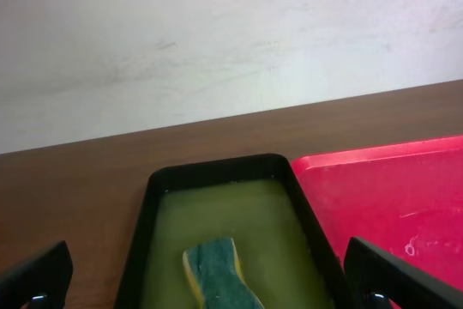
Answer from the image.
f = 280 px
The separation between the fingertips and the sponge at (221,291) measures 16.0 centimetres.
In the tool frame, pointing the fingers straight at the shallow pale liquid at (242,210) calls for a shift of 4.0 centimetres right and 14.7 centimetres down.
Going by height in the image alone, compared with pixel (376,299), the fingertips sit higher.
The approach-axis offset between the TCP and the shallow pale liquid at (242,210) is 21.6 centimetres.
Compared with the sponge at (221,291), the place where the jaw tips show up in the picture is higher.
